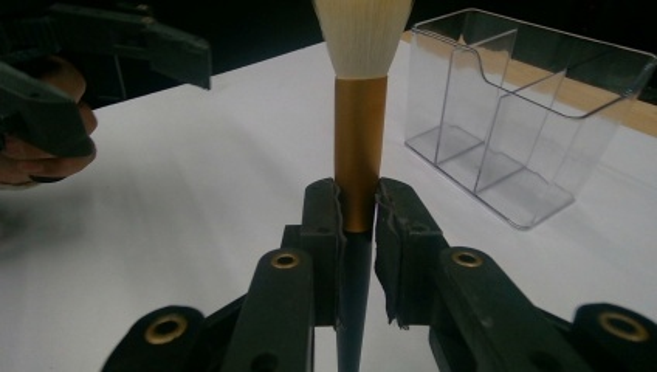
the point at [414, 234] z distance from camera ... 6.9 centimeters
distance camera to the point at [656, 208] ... 22.9 centimeters
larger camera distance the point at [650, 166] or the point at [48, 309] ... the point at [650, 166]
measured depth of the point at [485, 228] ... 22.7 centimeters
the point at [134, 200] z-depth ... 27.2 centimeters
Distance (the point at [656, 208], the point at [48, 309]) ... 40.0 centimeters
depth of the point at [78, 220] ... 25.8 centimeters
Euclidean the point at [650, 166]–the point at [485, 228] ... 15.3 centimeters
